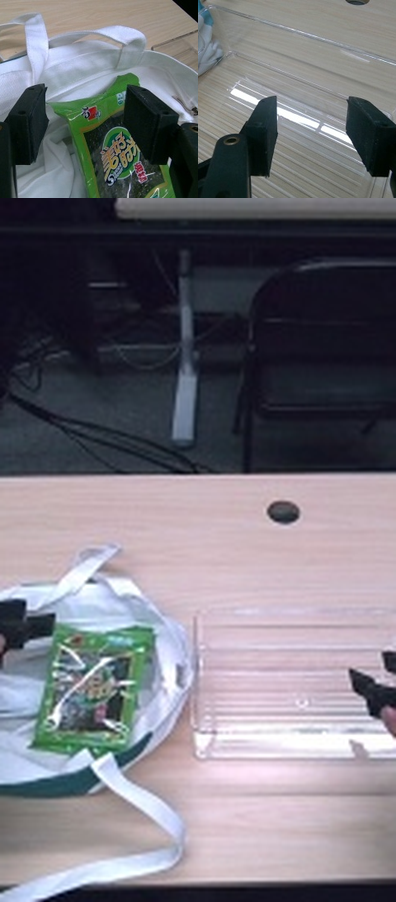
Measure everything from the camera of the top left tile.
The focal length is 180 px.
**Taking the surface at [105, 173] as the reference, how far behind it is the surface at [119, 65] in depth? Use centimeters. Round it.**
4 cm

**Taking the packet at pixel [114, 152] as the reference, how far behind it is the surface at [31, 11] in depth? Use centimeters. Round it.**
13 cm

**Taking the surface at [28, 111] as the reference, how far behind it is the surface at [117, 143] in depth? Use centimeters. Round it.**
11 cm

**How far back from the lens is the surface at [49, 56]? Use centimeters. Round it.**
17 cm

